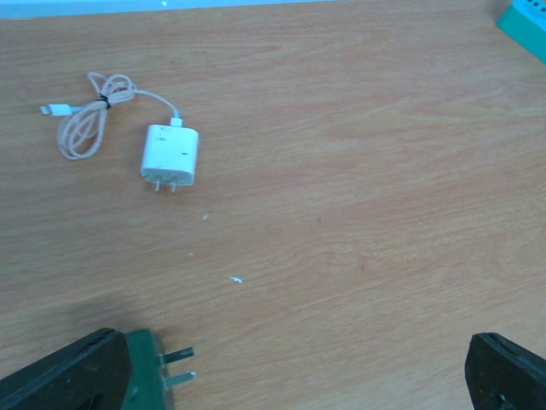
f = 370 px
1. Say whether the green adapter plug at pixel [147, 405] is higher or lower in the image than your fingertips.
lower
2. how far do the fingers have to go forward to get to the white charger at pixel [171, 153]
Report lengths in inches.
approximately 8.7 inches
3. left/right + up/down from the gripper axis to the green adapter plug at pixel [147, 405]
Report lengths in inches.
left 3.4 inches; down 4.4 inches
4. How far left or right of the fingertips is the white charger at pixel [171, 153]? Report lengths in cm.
left 10.7 centimeters
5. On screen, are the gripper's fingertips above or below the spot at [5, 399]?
above
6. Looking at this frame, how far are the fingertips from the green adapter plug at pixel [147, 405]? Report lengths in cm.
approximately 15.5 centimeters
